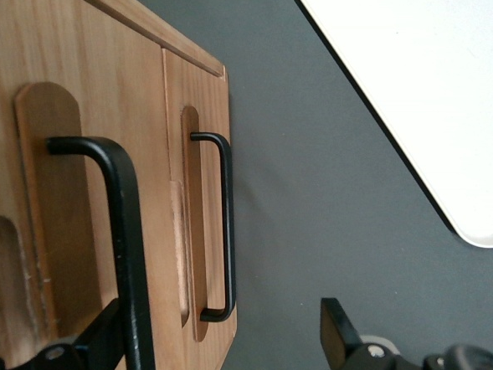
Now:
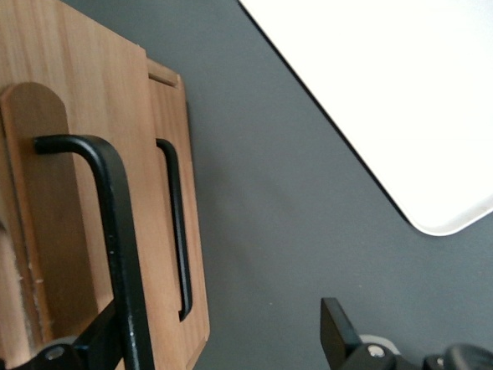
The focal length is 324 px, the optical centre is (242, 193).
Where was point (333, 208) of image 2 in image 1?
[375, 211]
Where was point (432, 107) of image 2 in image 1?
[490, 114]
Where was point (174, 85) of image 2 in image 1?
[220, 76]
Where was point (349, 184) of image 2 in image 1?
[394, 188]
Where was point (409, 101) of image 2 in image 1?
[466, 106]
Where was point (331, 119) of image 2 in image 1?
[381, 120]
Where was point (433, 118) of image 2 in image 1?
[490, 125]
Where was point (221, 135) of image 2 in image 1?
[263, 130]
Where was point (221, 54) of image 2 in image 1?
[270, 47]
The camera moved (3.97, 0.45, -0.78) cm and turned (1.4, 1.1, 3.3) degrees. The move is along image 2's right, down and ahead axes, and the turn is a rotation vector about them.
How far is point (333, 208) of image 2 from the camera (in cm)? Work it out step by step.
Match in image 1: (375, 211)
Lens distortion: small
With the camera's turn undone = (375, 211) rotated by (-1.4, -1.1, -3.3) degrees = (369, 211)
Parallax in x = 369 - 333 = 36 px
Pixels from centre = 369 - 242 = 127 px
Depth = (focal length · move right - pixels from centre · move ahead) / parallax = (324 · 3.97 - 127 · (-0.78)) / 36 = (1286.28 - (-99.06)) / 36 = 1385.34 / 36 = 38.5 cm
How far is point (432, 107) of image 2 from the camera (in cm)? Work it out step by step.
Match in image 1: (490, 114)
Lens distortion: small
With the camera's turn undone = (490, 114) rotated by (-1.4, -1.1, -3.3) degrees = (474, 110)
Parallax in x = 474 - 432 = 42 px
Pixels from centre = 474 - 242 = 232 px
Depth = (focal length · move right - pixels from centre · move ahead) / parallax = (324 · 3.97 - 232 · (-0.78)) / 42 = (1286.28 - (-180.96)) / 42 = 1467.24 / 42 = 34.9 cm
